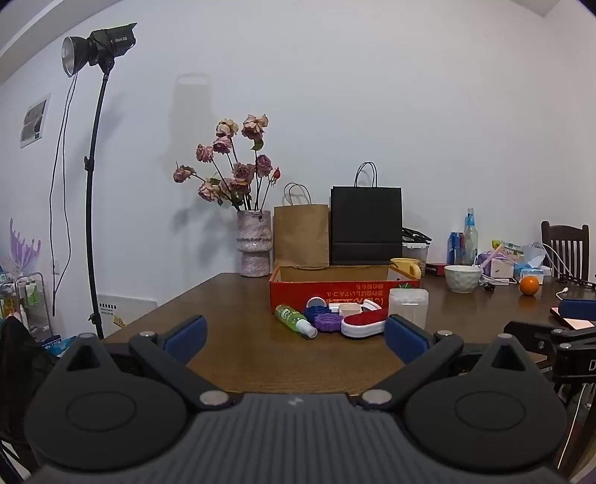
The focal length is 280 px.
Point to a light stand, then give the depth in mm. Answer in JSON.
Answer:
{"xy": [89, 185], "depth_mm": 781}

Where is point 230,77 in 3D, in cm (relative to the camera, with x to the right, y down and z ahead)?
(-29.8, -76.0, 104.4)

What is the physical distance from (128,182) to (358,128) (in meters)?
1.065

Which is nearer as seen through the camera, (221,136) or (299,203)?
(221,136)

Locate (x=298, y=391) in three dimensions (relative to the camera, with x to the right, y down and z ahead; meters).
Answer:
(0.002, 0.168, 0.298)

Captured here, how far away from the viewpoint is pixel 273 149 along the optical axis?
1060 mm

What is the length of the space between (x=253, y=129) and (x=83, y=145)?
1.140 meters

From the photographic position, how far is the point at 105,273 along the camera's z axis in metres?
1.171

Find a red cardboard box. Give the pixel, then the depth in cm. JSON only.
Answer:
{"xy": [335, 294], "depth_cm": 56.9}

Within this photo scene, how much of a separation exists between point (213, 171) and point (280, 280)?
593 mm

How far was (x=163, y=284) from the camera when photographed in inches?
45.26

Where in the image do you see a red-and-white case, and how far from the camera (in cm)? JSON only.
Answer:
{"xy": [363, 323], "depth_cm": 44.1}

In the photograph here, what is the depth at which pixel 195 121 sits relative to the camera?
1.074 metres

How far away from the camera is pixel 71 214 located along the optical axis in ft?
3.807

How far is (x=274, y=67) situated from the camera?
1025mm

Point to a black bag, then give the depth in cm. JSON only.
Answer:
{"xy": [367, 225], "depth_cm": 94.9}

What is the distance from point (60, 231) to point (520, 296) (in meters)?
2.106

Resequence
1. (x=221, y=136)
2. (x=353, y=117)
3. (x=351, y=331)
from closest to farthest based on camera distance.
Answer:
(x=351, y=331), (x=221, y=136), (x=353, y=117)

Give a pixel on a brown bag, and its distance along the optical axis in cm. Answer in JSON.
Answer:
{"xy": [300, 238], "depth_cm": 101.7}

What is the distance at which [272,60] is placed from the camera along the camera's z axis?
1.022 metres

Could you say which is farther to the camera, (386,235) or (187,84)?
(187,84)

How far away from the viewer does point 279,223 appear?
3.433ft

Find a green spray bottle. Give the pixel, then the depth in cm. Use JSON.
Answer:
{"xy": [294, 319], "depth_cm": 47.7}
